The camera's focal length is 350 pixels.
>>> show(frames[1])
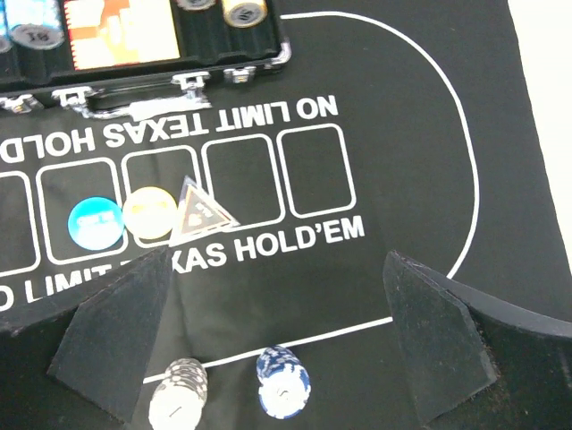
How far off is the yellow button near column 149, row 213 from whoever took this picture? Relative to the camera, the yellow button near column 149, row 213 sits at a depth of 34.4 cm.
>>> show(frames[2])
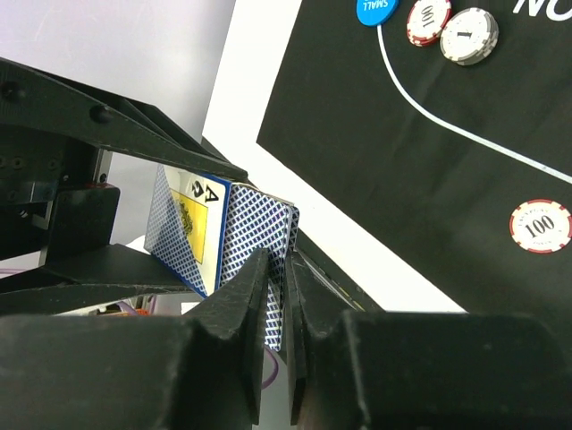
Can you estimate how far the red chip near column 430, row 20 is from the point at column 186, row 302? Measured point to point, the point at column 186, row 302 and the red chip near column 430, row 20 are 59.7 cm apart.
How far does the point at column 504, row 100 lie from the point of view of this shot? From the viewpoint of this photo, the point at column 504, row 100 is 27.6 cm away.
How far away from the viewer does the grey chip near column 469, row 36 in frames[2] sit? The grey chip near column 469, row 36 in frames[2] has a depth from the camera of 27.9 cm.
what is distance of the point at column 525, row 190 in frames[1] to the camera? Along the camera's viewing axis, the point at column 525, row 190 in frames[1] is 41.2 cm out.
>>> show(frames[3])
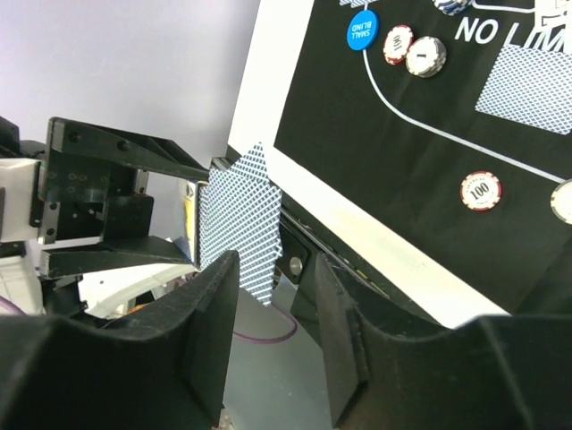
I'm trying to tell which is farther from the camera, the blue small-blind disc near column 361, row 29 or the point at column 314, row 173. Given the blue small-blind disc near column 361, row 29 and the point at column 314, row 173, the farther one from the lens is the point at column 314, row 173.
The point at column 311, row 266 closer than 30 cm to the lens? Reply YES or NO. NO.
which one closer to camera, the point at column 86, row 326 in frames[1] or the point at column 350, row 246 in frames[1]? Weighing the point at column 86, row 326 in frames[1] against the point at column 350, row 246 in frames[1] for camera distance, the nearer is the point at column 86, row 326 in frames[1].
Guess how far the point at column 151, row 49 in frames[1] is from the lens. The point at column 151, row 49 in frames[1] has a depth from the camera of 32.4 cm.
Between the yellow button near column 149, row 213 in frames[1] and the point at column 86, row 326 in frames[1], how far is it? The actual distance between the point at column 86, row 326 in frames[1] and the yellow button near column 149, row 213 in frames[1] is close to 27.3 cm.
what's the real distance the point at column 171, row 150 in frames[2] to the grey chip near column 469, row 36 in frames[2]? The distance from the point at column 171, row 150 in frames[2] to the grey chip near column 469, row 36 in frames[2] is 25.5 cm.
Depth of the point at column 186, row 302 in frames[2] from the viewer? The range from the camera to the point at column 186, row 302 in frames[2] is 67.9 cm.
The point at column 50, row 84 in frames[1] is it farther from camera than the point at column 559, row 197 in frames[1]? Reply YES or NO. NO.
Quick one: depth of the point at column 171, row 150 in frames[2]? Measured from the camera, the point at column 171, row 150 in frames[2] is 17.5 cm away.
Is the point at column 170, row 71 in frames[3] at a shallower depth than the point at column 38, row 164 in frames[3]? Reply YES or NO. NO.
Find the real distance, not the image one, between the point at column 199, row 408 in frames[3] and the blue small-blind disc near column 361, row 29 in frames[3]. A string stretched from the point at column 199, row 408 in frames[3] to the blue small-blind disc near column 361, row 29 in frames[3] would measure 49.8 cm.
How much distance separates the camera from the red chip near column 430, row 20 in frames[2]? By my estimate, the red chip near column 430, row 20 in frames[2] is 31.0 cm from the camera.
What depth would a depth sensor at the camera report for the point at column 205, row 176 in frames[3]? The distance between the camera and the point at column 205, row 176 in frames[3] comes out to 27.9 cm.
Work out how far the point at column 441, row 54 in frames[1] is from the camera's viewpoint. Measured from the camera, the point at column 441, row 54 in frames[1] is 40.9 cm away.
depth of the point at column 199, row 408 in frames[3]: The point at column 199, row 408 in frames[3] sits 8.1 cm from the camera.
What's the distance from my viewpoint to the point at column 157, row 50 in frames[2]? The depth at the point at column 157, row 50 in frames[2] is 57.8 cm.
